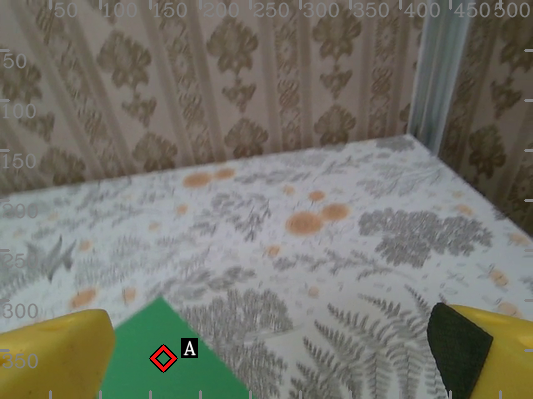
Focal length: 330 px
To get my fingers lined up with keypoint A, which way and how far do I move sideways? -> left 3.3 inches
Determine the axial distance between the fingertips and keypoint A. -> roughly 4.3 inches
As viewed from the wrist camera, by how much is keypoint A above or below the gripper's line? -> down 6.0 inches
